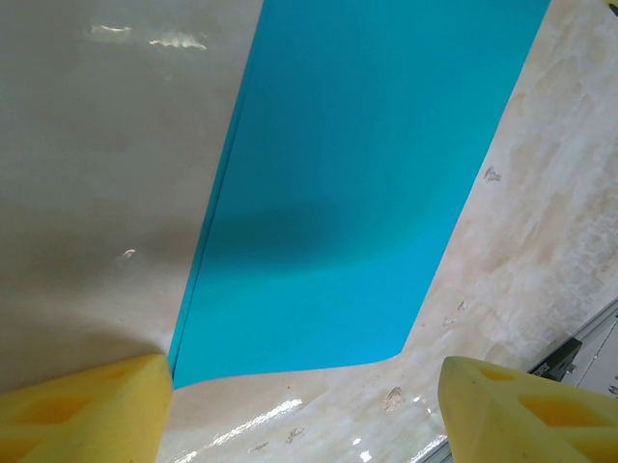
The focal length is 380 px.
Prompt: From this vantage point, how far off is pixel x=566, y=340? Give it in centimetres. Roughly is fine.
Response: It's roughly 40 cm from the lens.

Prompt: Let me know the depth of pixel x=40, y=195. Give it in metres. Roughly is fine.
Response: Pixel x=40, y=195 sits about 0.06 m away.

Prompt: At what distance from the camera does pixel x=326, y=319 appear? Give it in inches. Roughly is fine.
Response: Depth: 5 in.

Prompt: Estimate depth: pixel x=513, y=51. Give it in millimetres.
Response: Somewhere near 120 mm.

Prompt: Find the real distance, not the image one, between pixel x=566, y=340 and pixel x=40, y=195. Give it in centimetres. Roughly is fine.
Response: They're about 49 cm apart.

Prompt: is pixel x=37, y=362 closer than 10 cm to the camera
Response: Yes.

